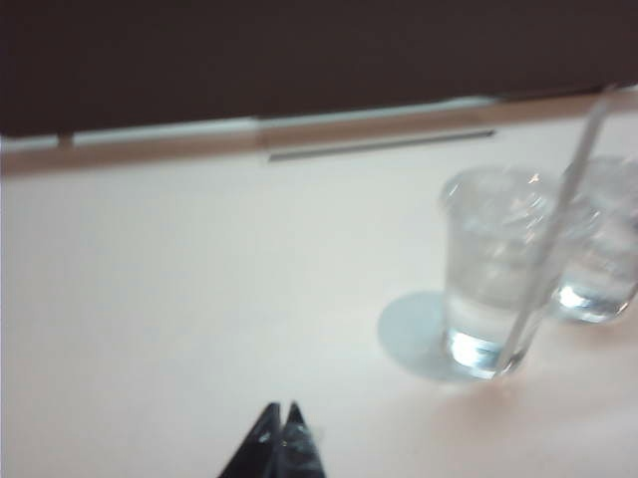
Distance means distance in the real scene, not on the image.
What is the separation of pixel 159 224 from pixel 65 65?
31.6cm

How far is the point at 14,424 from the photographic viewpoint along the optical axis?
1.067ft

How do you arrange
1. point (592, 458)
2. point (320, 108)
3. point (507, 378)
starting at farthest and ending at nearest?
point (320, 108) > point (507, 378) > point (592, 458)

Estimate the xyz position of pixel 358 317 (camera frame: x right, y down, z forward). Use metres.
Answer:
(0.028, 0.070, 0.408)

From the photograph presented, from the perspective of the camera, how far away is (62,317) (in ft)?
1.364

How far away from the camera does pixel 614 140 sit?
71.2 cm

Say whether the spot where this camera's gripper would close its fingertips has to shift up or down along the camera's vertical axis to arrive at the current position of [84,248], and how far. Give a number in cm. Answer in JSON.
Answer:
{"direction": "up", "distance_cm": 2.9}

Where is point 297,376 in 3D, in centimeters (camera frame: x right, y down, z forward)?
(-2.4, 10.8, 35.6)

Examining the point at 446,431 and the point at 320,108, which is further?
the point at 320,108

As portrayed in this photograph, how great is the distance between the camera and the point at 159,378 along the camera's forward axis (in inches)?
14.07

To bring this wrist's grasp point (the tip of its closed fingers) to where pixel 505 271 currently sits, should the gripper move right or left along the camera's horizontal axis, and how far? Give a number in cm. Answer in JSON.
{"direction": "right", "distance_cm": 12.1}

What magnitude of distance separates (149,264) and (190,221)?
0.281 ft

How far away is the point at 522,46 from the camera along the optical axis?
0.797 meters

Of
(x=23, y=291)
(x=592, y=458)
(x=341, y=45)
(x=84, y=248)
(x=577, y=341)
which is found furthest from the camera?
(x=341, y=45)

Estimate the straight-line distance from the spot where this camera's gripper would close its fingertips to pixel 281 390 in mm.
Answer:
264

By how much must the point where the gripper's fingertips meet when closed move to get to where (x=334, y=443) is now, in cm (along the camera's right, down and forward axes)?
(1.4, 10.1, 21.5)

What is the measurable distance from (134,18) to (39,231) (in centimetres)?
32.5

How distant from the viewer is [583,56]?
83.5 cm

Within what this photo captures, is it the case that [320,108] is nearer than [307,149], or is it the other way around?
[307,149]

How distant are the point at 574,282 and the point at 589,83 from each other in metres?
0.660

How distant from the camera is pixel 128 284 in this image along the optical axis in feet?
1.482

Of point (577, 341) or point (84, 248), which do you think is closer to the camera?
point (577, 341)

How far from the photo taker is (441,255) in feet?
1.574

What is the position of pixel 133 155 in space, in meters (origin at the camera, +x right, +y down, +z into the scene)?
(-0.298, -0.129, 0.696)

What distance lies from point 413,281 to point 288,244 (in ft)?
0.472

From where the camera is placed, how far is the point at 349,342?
15.14 inches

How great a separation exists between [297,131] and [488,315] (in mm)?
535
